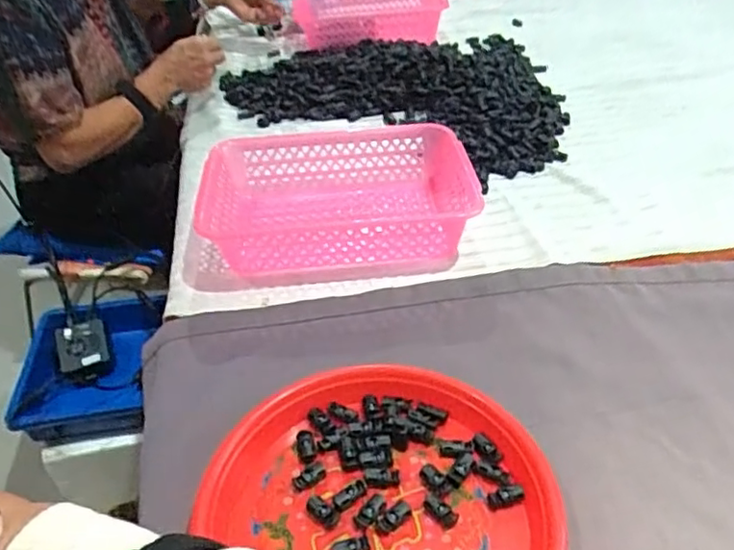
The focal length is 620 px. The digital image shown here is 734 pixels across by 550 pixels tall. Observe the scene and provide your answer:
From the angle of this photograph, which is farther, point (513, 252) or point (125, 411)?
point (125, 411)

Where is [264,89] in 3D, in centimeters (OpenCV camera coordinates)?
(-17.8, -32.0, 106.7)

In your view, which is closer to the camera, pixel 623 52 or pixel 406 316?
pixel 406 316

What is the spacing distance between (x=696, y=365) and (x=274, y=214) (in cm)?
51.3

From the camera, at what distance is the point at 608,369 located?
0.57 m

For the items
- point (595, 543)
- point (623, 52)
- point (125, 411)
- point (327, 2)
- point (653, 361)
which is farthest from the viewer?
point (327, 2)

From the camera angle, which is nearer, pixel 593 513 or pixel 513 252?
pixel 593 513

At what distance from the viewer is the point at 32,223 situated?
109.6 centimetres

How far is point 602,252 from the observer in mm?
717

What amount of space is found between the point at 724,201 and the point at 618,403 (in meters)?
0.38

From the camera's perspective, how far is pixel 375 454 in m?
0.50

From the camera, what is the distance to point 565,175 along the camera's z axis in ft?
2.77

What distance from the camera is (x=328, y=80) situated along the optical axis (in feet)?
3.52

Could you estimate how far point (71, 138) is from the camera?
91.6 centimetres

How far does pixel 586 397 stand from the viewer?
548 mm

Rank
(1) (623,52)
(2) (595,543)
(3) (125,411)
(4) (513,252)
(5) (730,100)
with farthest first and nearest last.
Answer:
(1) (623,52), (5) (730,100), (3) (125,411), (4) (513,252), (2) (595,543)

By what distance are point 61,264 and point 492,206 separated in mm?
769

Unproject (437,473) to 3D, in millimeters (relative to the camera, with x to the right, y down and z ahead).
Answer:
(54, 154, 478)

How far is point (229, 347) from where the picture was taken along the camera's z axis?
0.61 m

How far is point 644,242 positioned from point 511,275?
177mm

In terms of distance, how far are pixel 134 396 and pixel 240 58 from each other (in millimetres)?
751

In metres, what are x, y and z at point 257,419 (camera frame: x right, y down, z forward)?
(-0.090, 0.118, 0.505)

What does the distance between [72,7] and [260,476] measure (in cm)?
80.1
